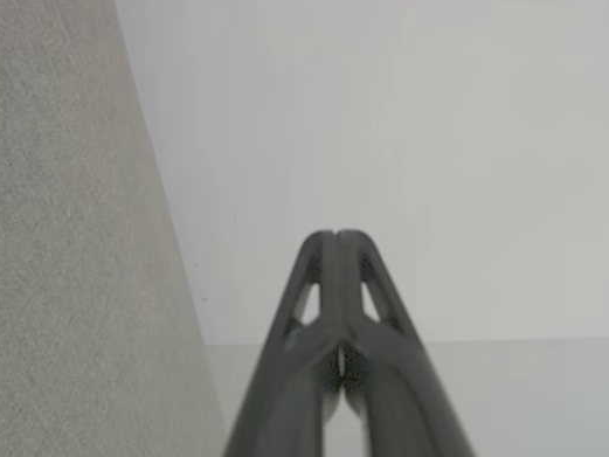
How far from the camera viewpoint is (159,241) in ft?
1.424

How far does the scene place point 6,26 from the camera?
23.8 centimetres

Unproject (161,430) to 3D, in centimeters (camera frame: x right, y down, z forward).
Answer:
(-9.8, 13.8, 41.6)

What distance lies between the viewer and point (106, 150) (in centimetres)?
33.6

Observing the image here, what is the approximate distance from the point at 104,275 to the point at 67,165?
0.229 ft

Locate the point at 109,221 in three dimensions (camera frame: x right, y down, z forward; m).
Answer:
(-0.113, -0.005, 0.337)

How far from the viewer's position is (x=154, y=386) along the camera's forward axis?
40.7cm

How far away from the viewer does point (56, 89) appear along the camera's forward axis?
0.279 meters

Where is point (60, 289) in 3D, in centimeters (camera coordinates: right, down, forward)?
(-11.6, 2.8, 28.2)

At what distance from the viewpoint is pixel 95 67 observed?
324mm

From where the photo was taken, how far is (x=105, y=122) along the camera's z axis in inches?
13.30

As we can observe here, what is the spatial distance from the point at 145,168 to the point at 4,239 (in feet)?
0.576

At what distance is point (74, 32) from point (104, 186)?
87 mm

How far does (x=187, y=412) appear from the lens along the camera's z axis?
1.584ft

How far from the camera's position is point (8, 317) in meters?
0.243
